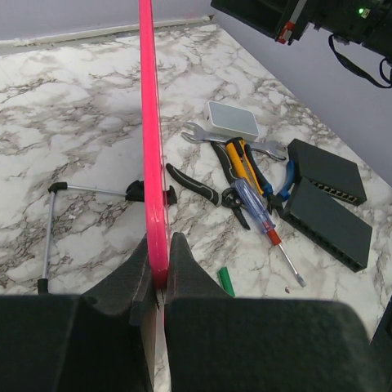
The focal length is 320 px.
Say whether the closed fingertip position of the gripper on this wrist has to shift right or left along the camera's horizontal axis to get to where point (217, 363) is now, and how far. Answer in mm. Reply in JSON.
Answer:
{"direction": "right", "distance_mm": 16}

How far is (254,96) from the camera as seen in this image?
73.5 centimetres

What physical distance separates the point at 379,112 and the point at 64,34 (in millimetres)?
690

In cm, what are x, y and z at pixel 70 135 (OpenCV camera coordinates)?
(-18.6, -8.9, 46.6)

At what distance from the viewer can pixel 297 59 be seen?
80.6 cm

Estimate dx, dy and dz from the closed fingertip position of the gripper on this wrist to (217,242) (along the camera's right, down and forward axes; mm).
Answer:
(45, 47, 321)

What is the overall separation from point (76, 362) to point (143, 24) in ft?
0.492

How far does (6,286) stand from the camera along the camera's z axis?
0.325m

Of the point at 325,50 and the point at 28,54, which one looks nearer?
the point at 28,54

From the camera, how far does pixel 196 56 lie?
0.729m

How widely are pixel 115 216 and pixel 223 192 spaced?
183 millimetres

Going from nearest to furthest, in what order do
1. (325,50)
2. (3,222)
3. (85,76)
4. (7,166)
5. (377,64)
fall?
(3,222), (7,166), (85,76), (377,64), (325,50)

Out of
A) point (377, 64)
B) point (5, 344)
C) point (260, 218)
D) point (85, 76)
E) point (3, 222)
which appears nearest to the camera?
point (5, 344)

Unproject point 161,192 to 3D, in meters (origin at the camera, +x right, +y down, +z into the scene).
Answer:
(-0.011, -0.001, 0.104)

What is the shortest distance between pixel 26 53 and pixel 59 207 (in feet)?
1.002

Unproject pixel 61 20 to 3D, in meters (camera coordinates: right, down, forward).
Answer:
(-0.252, -0.326, 0.582)

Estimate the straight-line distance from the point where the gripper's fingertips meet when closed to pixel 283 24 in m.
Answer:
0.267

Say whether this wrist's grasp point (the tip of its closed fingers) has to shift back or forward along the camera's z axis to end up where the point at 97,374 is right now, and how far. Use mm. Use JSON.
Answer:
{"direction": "back", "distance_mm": 98}

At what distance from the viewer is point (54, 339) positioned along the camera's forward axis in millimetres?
34

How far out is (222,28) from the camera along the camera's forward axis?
900 mm

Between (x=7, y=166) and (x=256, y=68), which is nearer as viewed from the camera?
(x=7, y=166)

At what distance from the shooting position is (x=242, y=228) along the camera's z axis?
0.503m

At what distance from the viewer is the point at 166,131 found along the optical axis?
1.814 feet

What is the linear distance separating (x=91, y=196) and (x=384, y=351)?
1.598 ft

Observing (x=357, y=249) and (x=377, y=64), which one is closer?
(x=357, y=249)

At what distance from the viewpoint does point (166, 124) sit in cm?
56.4

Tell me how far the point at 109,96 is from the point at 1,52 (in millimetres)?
185
